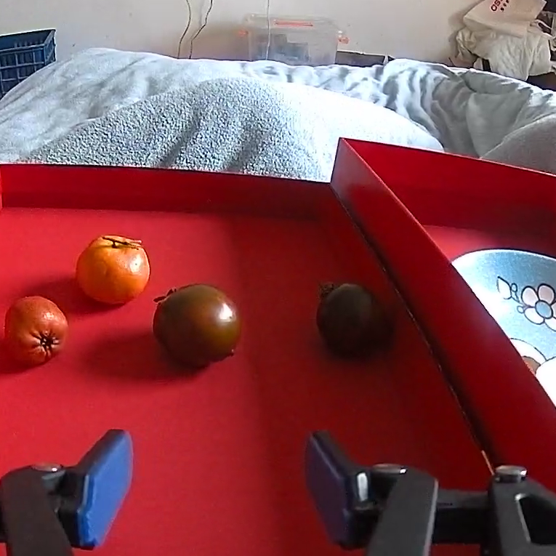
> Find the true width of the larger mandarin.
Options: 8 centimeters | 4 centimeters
4 centimeters
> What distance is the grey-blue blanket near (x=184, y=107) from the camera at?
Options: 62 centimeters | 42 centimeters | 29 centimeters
42 centimeters
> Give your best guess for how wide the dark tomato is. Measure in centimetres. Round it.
4 centimeters
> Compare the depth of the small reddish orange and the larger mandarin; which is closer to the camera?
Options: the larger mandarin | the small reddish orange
the small reddish orange
